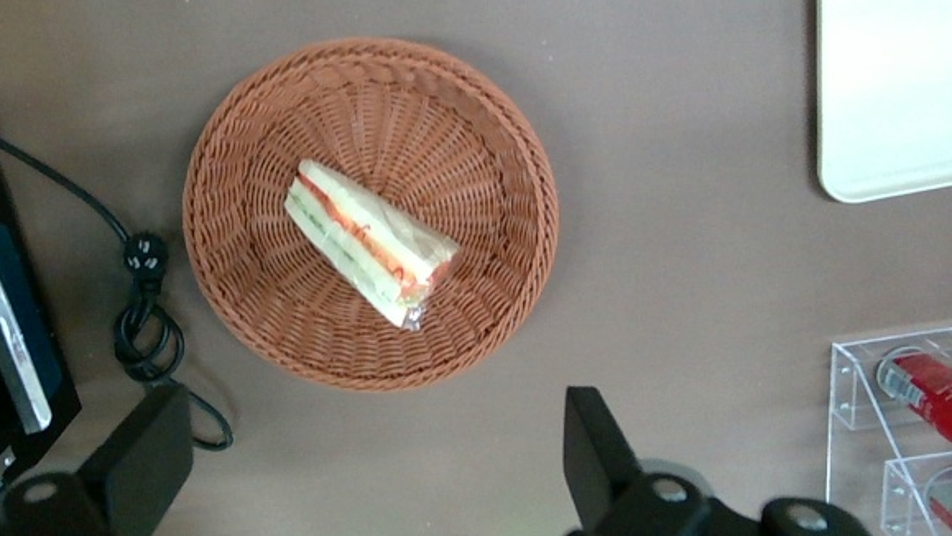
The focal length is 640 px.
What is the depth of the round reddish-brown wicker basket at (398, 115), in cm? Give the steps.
Real span: about 29.2 cm
Opposite edges: (184, 214), (556, 214)
Span in pixels = 556 - 184 = 372 px
Depth = focal length * real span / span in pixels = 640 * 29.2 / 372 = 50.2 cm
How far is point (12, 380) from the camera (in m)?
0.48
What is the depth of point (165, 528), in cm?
65.2
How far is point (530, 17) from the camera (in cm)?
51.3
